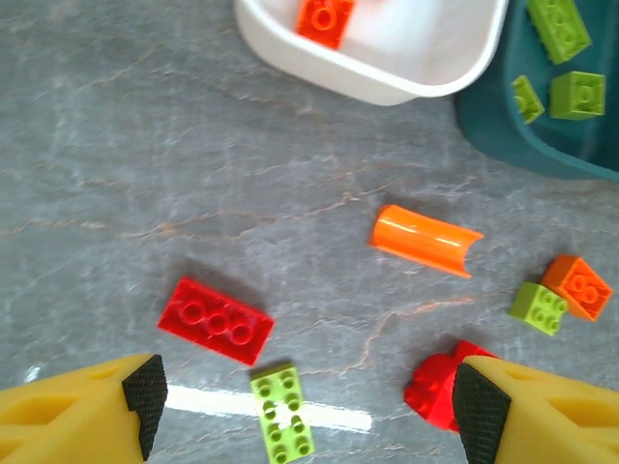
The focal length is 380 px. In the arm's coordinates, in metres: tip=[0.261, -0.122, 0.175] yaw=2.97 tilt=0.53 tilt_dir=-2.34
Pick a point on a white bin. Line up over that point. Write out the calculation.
White bin: pixel (387, 89)
Where the gripper would land: (233, 281)
Gap right in the picture ~ 0.085 m
Gap up in the picture ~ 0.115 m
Picture right, in the arm's axes = (cos(yaw), sin(yaw)) = (cos(2.97), sin(2.97)) = (-0.985, 0.171)
Picture up, in the arm's axes = (-sin(yaw), cos(yaw)) = (-0.171, -0.985)
Move = gap right * picture right + gap up * picture up = 0.085 * (-0.985, 0.171) + 0.115 * (-0.171, -0.985) = (-0.103, -0.099) m
Target = tip + move = (0.261, -0.122) + (-0.103, -0.099) = (0.158, -0.221) m
Distance to move = sqrt((-0.103)**2 + (-0.099)**2) = 0.143 m
Already lined up (within 0.02 m)? 0.143 >= 0.02, so no
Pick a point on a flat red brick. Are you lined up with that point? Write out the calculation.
Flat red brick: pixel (215, 320)
Where the gripper would land: (233, 281)
Gap right in the picture ~ -0.014 m
Gap up in the picture ~ -0.020 m
Picture right, in the arm's axes = (cos(yaw), sin(yaw)) = (cos(2.97), sin(2.97)) = (-0.985, 0.171)
Picture up, in the arm's axes = (-sin(yaw), cos(yaw)) = (-0.171, -0.985)
Move = gap right * picture right + gap up * picture up = -0.014 * (-0.985, 0.171) + (-0.020) * (-0.171, -0.985) = (0.017, 0.017) m
Target = tip + move = (0.261, -0.122) + (0.017, 0.017) = (0.278, -0.105) m
Distance to move = sqrt(0.017**2 + 0.017**2) = 0.024 m
Lined up (within 0.02 m)? 0.024 >= 0.02, so no
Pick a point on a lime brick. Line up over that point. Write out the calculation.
Lime brick: pixel (281, 413)
Where the gripper would land: (233, 281)
Gap right in the picture ~ 0.029 m
Gap up in the picture ~ -0.088 m
Picture right, in the arm's axes = (cos(yaw), sin(yaw)) = (cos(2.97), sin(2.97)) = (-0.985, 0.171)
Picture up, in the arm's axes = (-sin(yaw), cos(yaw)) = (-0.171, -0.985)
Move = gap right * picture right + gap up * picture up = 0.029 * (-0.985, 0.171) + (-0.088) * (-0.171, -0.985) = (-0.014, 0.092) m
Target = tip + move = (0.261, -0.122) + (-0.014, 0.092) = (0.247, -0.030) m
Distance to move = sqrt((-0.014)**2 + 0.092**2) = 0.093 m
Already lined up (within 0.02 m)? 0.093 >= 0.02, so no
